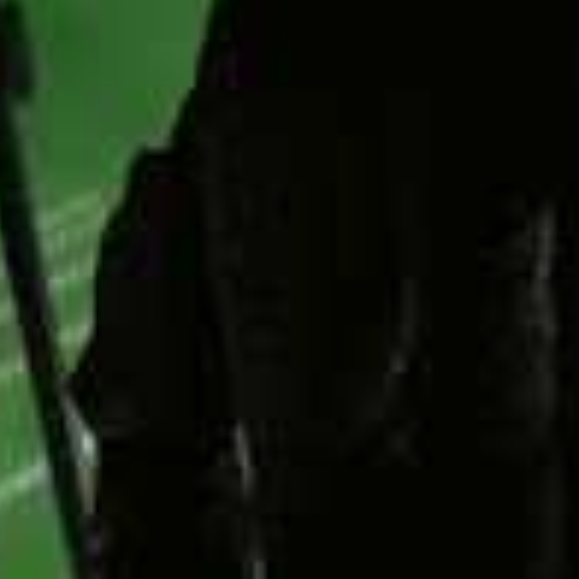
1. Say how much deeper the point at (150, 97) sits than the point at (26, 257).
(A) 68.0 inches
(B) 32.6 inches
B
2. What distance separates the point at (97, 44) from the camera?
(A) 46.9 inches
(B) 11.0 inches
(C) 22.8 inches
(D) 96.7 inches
A
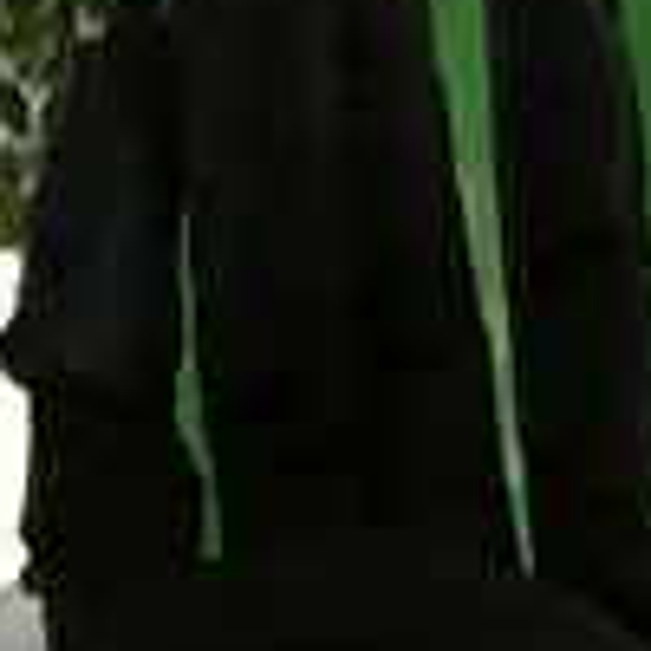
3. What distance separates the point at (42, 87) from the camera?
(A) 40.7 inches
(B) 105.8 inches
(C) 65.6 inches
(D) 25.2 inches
B
